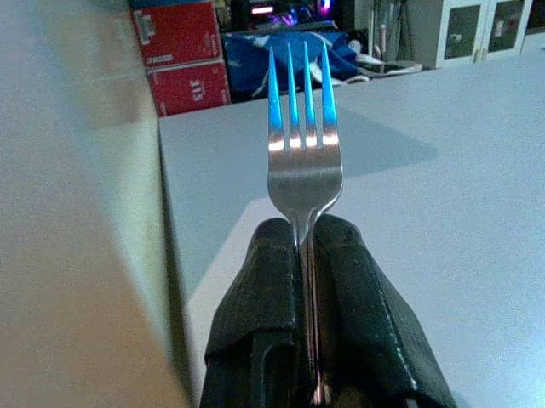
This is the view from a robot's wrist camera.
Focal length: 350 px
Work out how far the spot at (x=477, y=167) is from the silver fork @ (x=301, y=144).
~30.1 centimetres.

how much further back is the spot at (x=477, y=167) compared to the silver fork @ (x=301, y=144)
~22.7 centimetres.

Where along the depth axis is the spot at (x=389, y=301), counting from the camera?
~6.4 centimetres.

